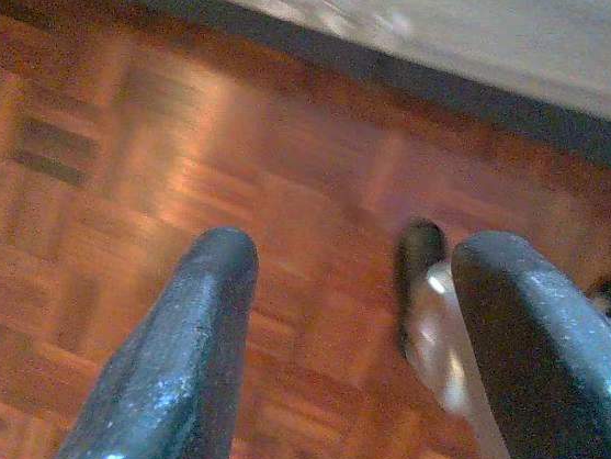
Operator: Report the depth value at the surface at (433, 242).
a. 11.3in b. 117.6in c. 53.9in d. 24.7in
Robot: d
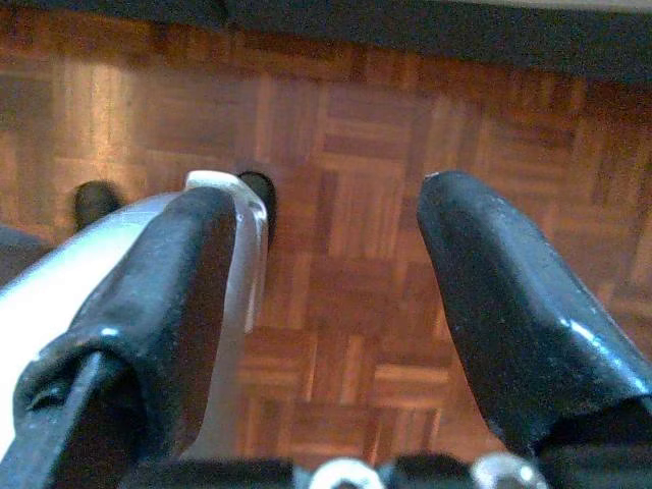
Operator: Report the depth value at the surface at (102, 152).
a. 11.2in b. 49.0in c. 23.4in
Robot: c
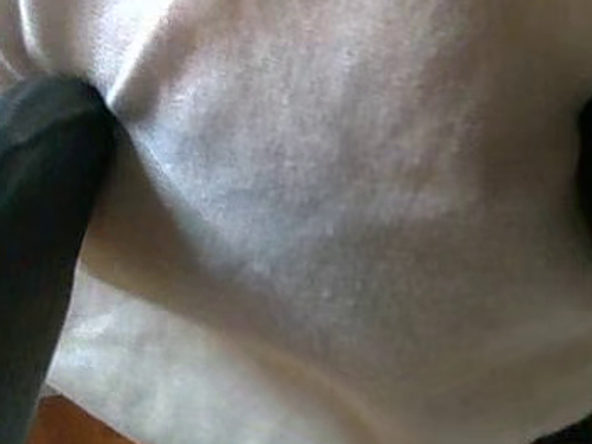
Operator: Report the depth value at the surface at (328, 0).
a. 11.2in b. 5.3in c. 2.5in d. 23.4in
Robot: c
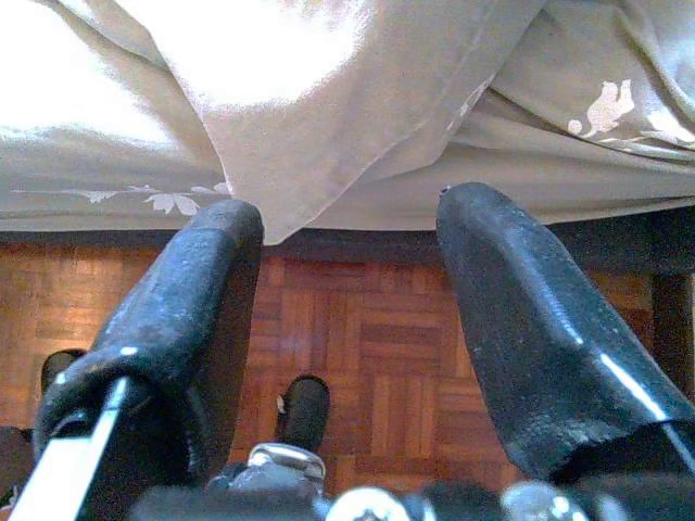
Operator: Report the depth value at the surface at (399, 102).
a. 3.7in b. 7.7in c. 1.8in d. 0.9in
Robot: b
